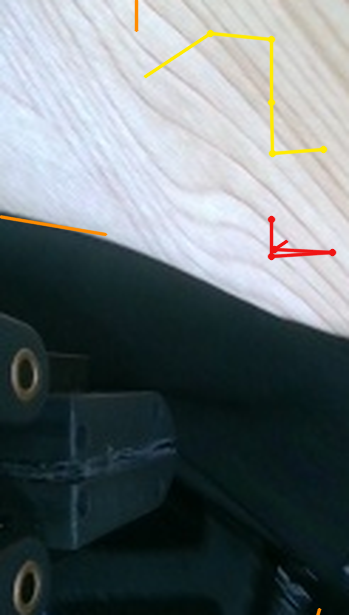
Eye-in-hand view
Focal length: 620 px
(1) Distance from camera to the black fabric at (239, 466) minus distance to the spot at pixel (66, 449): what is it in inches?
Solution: 2.3in
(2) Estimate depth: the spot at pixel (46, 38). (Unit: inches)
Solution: 5.5in
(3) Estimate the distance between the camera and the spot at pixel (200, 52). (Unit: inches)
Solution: 6.1in
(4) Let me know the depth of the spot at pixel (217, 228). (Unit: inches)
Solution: 6.0in
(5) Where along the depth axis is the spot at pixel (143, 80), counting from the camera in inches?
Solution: 5.8in
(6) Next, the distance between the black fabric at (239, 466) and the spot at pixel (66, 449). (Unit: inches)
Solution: 2.7in
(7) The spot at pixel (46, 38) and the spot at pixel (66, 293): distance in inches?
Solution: 2.3in
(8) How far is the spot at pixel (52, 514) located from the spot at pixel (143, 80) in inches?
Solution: 4.1in
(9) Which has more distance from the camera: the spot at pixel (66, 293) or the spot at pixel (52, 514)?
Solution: The spot at pixel (66, 293)
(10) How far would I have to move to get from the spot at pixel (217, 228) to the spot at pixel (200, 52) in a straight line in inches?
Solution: 1.6in
